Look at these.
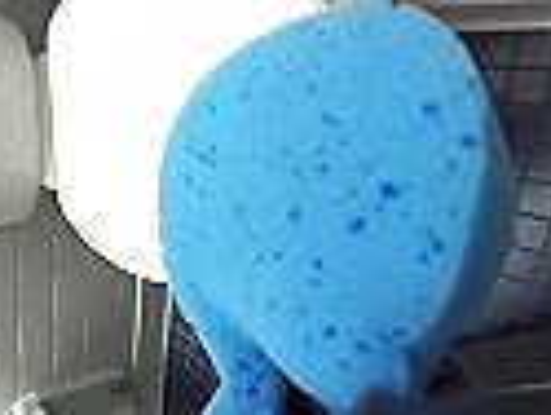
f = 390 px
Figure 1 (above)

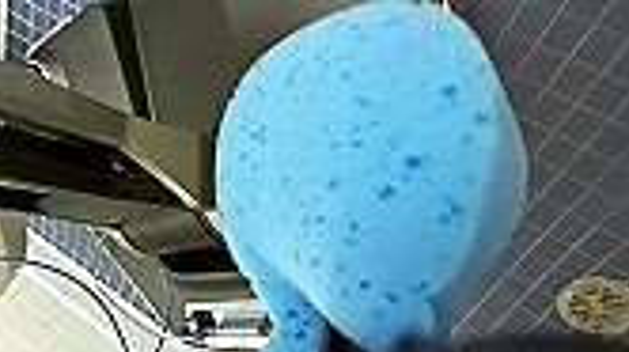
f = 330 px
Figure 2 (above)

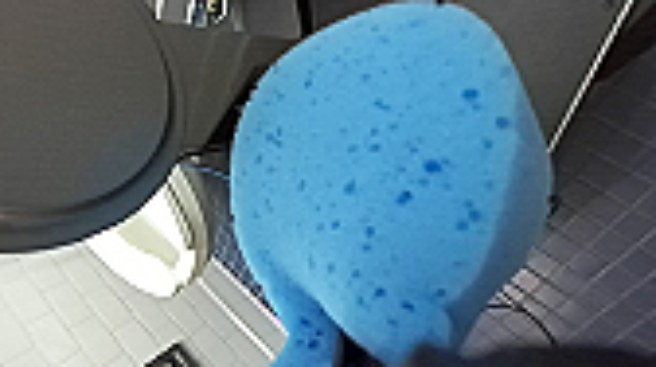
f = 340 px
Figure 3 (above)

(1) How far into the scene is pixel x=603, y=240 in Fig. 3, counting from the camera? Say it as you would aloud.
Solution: Twenty-four inches
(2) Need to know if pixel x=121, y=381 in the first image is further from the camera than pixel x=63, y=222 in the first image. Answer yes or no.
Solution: Yes
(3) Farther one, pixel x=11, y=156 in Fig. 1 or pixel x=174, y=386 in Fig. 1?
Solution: Pixel x=174, y=386 in Fig. 1
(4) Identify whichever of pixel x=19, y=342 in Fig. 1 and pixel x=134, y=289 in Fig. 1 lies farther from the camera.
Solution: Pixel x=134, y=289 in Fig. 1
